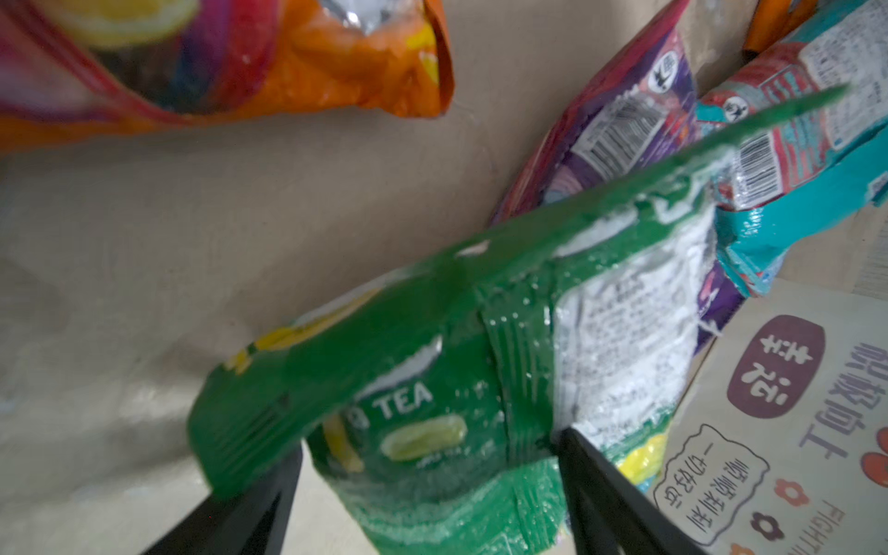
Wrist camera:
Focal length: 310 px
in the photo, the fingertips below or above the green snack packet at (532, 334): Below.
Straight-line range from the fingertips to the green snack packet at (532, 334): 6 centimeters.
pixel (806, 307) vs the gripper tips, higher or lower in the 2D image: Higher.
